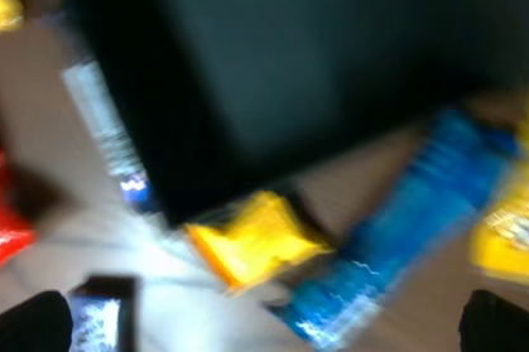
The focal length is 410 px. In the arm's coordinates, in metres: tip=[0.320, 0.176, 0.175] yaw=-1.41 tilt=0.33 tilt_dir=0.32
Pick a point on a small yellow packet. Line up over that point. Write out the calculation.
Small yellow packet: pixel (261, 245)
Where the gripper would land: (275, 202)
Offset right in the image ≈ -0.008 m
Offset up in the image ≈ -0.026 m
Image right, in the arm's axes = (cos(yaw), sin(yaw)) = (cos(-1.41), sin(-1.41)) = (0.160, -0.987)
Image up, in the arm's axes = (-sin(yaw), cos(yaw)) = (0.987, 0.160)
Move = offset right · image right + offset up · image up = -0.008 · (0.160, -0.987) + (-0.026) · (0.987, 0.160) = (-0.027, 0.004) m
Target = tip + move = (0.320, 0.176) + (-0.027, 0.004) = (0.293, 0.180) m
Length of the move = √((-0.027)² + 0.004²) = 0.027 m
Lined up before moving (within 0.02 m)? 0.027 ≥ 0.02, so no
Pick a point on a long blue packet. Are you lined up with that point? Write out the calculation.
Long blue packet: pixel (442, 192)
Where the gripper would land: (275, 202)
Offset right in the image ≈ 0.097 m
Offset up in the image ≈ 0.010 m
Image right, in the arm's axes = (cos(yaw), sin(yaw)) = (cos(-1.41), sin(-1.41)) = (0.160, -0.987)
Image up, in the arm's axes = (-sin(yaw), cos(yaw)) = (0.987, 0.160)
Move = offset right · image right + offset up · image up = 0.097 · (0.160, -0.987) + 0.010 · (0.987, 0.160) = (0.025, -0.094) m
Target = tip + move = (0.320, 0.176) + (0.025, -0.094) = (0.345, 0.082) m
Length of the move = √(0.025² + (-0.094)²) = 0.097 m
Lined up (within 0.02 m)? 0.097 ≥ 0.02, so no
